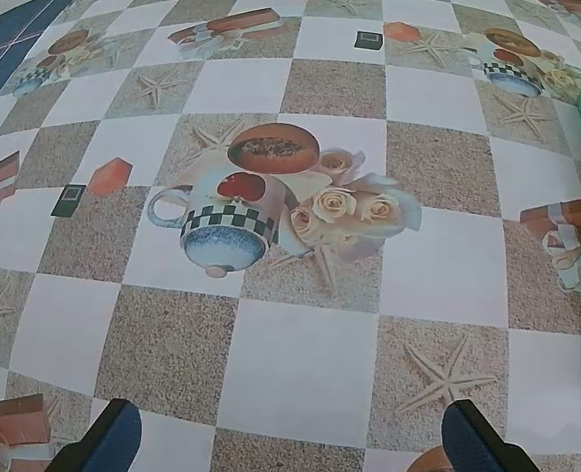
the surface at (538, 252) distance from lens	18 cm.
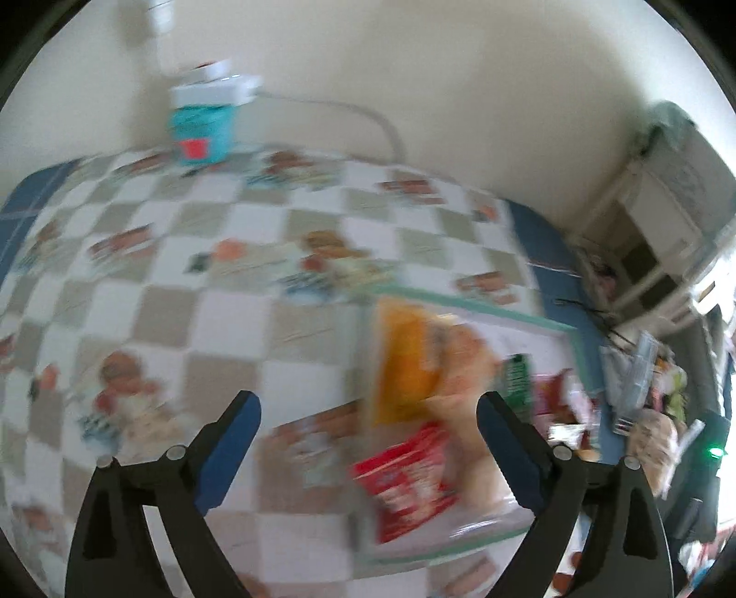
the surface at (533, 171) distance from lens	42 cm.
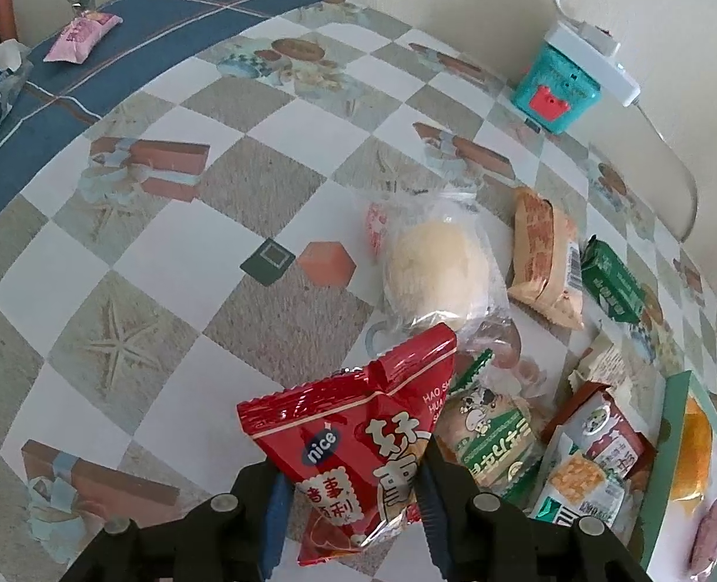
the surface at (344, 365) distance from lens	18 cm.
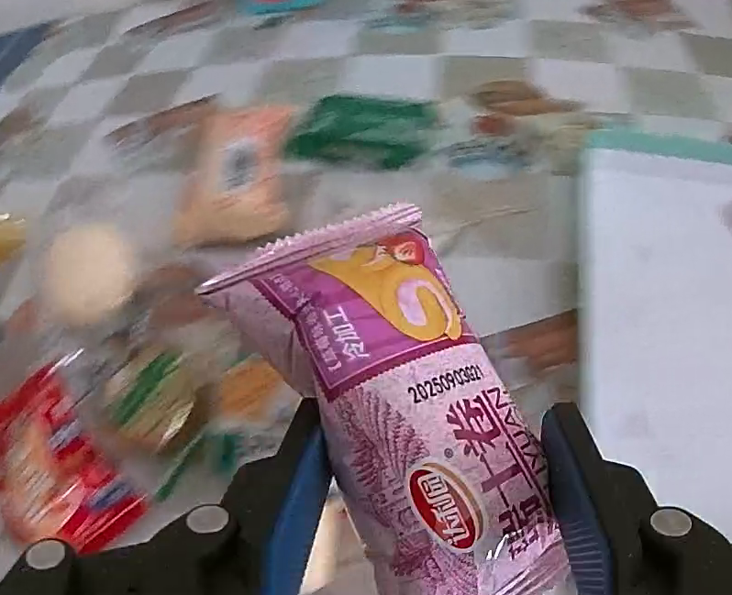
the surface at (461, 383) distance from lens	11 cm.
